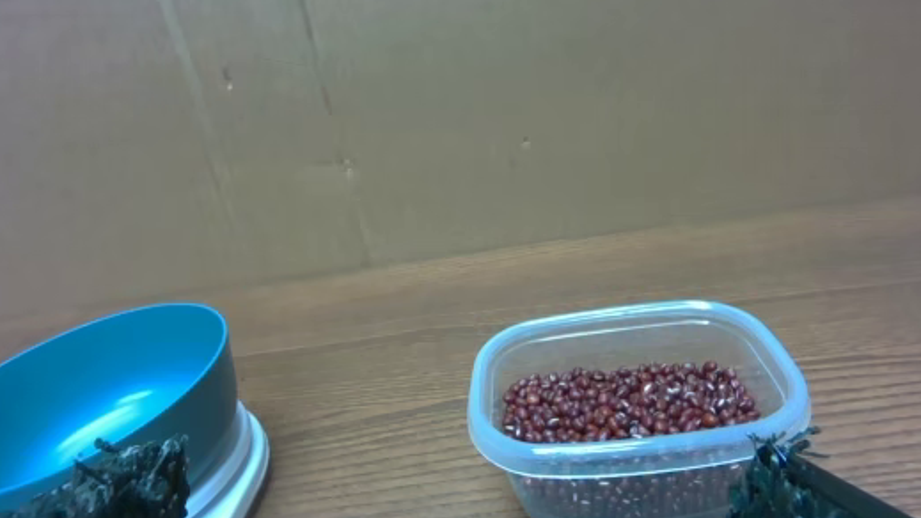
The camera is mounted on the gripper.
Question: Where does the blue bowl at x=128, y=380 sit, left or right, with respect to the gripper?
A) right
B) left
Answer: B) left

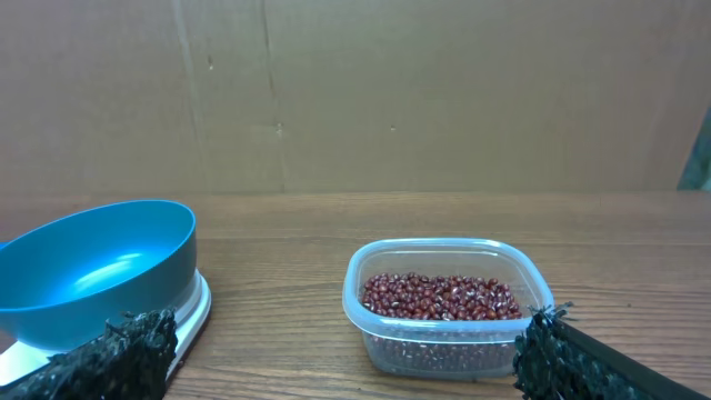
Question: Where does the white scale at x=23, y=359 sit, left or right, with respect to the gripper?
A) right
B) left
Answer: B) left

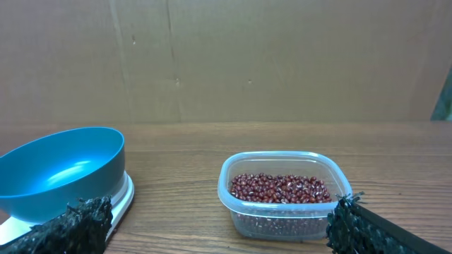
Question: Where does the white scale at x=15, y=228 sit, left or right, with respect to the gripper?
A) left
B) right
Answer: A) left

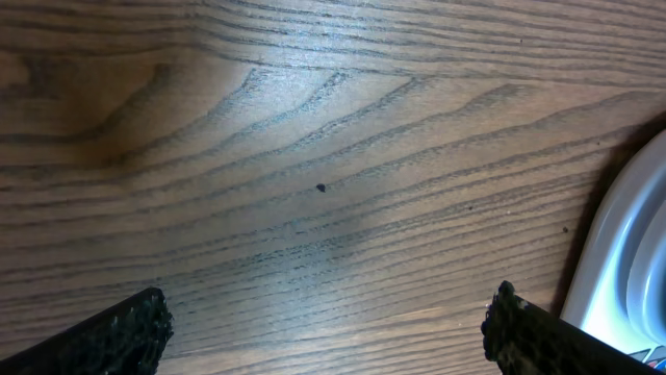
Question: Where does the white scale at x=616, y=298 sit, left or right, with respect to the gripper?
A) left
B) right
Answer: B) right

